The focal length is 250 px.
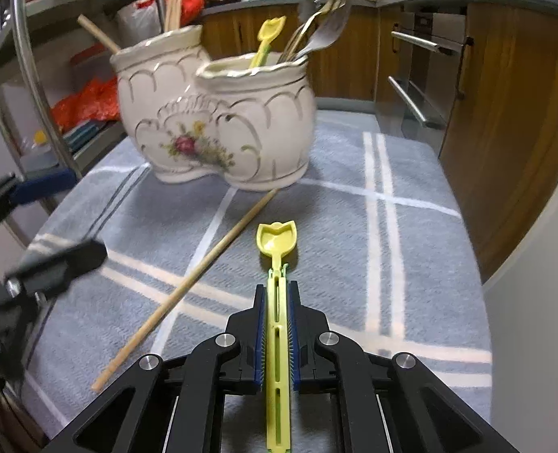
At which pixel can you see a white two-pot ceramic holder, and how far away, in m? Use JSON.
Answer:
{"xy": [217, 122], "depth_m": 0.150}

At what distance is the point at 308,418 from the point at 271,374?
3.0 cm

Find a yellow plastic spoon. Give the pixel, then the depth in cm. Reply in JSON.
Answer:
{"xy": [276, 242], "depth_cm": 15.1}

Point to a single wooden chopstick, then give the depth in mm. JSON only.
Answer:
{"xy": [188, 282], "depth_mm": 145}

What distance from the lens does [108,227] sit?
0.185 meters

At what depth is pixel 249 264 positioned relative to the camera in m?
0.152

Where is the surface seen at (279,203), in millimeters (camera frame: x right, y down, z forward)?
(0, -17, 186)

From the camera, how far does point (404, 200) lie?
7.01 inches

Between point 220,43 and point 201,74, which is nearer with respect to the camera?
point 201,74

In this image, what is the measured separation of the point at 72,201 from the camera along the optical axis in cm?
22.1

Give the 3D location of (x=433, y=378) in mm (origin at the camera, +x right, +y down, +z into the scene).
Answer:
(46, 45, 53)

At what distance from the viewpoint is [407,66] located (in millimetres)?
692

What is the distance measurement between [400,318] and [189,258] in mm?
135

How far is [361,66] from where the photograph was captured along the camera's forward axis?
1225 mm

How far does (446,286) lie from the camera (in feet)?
0.413

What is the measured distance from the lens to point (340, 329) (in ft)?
0.389

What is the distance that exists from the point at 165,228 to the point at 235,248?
0.064 meters

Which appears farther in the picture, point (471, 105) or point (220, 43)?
point (220, 43)

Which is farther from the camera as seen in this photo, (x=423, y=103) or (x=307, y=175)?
(x=423, y=103)

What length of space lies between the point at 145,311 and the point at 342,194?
162 mm
